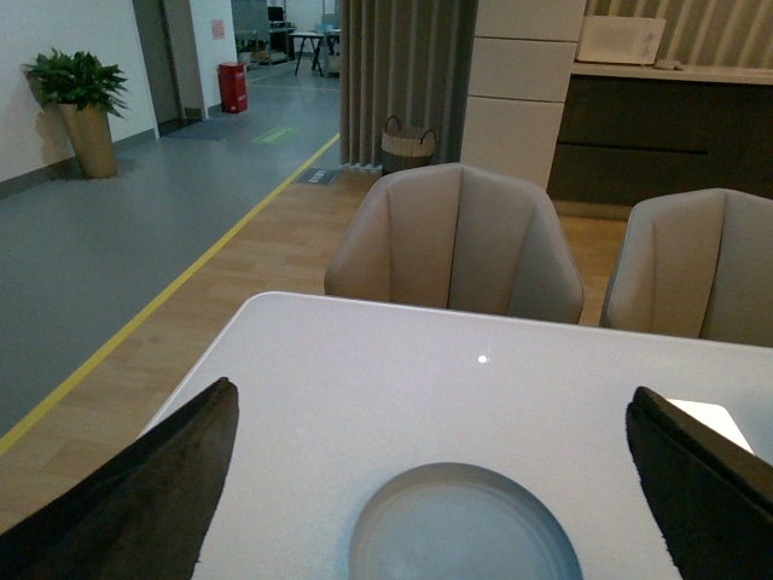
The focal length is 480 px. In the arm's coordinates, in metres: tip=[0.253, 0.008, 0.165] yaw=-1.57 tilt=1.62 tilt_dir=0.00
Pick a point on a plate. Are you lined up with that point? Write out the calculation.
Plate: at (447, 520)
Spot straight below the gripper: below the picture
Error right in the picture: about 0.062 m
Error up in the picture: about 0.228 m
Picture right, in the arm's axes = (cos(yaw), sin(yaw)) = (cos(-1.57), sin(-1.57)) = (0.001, -1.000)
Picture up, in the arm's axes = (-sin(yaw), cos(yaw)) = (1.000, 0.001)
Move = error right * picture right + error up * picture up = 0.062 * (0.001, -1.000) + 0.228 * (1.000, 0.001) = (0.228, -0.062) m
New position = tip + move = (0.253, 0.008) + (0.228, -0.062) = (0.481, -0.054) m
Distance to move = sqrt(0.228^2 + (-0.062)^2) = 0.236 m
Lined up (within 0.02 m)? 0.236 >= 0.02, so no
